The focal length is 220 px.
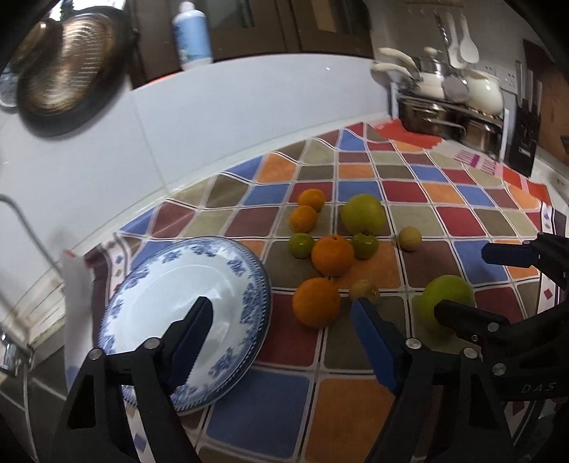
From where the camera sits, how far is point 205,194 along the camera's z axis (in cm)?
36.0

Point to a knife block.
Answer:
(526, 132)

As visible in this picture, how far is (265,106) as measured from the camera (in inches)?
14.79

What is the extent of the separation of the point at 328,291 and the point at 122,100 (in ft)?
1.279

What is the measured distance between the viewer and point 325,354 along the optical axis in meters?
0.153

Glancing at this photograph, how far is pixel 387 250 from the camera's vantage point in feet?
0.729

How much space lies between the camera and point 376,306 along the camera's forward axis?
0.175 metres

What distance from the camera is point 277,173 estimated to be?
410 millimetres

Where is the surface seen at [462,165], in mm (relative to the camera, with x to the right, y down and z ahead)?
(401, -170, 338)

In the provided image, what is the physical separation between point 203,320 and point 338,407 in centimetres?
11.3

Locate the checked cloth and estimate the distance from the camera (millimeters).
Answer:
(427, 199), 278 millimeters

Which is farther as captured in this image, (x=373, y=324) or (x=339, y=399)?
(x=339, y=399)

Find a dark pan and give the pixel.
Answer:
(68, 71)

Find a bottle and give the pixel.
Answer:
[192, 36]

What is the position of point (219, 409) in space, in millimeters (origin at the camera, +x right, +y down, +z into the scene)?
(-48, 129, 127)

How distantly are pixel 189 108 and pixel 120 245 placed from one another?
0.861ft

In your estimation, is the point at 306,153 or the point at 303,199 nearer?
the point at 303,199

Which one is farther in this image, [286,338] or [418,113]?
[418,113]

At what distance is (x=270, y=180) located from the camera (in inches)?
15.72

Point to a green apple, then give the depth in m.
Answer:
[446, 287], 0.126 m

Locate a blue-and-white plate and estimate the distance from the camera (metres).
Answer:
(160,285), 0.235 metres

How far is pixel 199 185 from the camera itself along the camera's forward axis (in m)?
0.353

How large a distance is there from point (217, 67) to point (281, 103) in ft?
0.522
